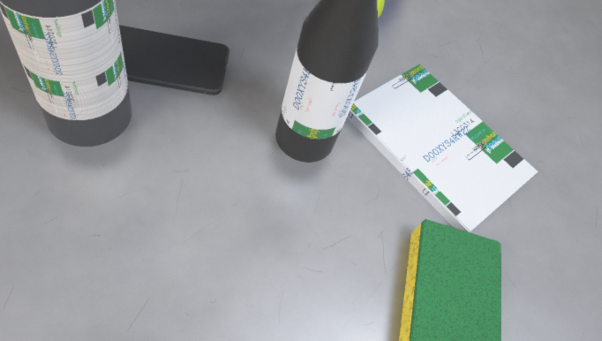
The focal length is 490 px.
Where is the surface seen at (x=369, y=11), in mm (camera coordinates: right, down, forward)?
(47, -110, 335)

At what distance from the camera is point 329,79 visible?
1.218 feet

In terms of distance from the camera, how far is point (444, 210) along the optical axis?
46.2cm

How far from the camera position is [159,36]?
507mm

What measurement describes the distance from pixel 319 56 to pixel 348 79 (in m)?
0.03

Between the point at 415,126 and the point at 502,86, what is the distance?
0.15 m

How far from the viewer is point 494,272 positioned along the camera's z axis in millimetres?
413

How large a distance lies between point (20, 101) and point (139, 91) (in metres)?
0.11

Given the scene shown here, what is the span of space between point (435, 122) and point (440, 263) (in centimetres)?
16.7

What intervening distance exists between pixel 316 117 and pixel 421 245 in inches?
5.50

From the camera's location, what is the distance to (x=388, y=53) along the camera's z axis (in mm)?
573

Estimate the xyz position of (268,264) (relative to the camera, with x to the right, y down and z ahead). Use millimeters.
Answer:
(-27, 79, 409)

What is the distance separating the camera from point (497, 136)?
518 millimetres

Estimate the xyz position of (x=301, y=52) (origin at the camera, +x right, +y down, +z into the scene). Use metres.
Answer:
(0.000, -0.091, 0.372)

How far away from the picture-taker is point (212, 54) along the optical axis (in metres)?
0.51

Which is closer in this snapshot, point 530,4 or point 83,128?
point 83,128

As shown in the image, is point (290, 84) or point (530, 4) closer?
point (290, 84)

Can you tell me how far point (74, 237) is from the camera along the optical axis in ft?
1.28

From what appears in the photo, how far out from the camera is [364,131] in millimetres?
498

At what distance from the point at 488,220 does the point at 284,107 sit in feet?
0.74
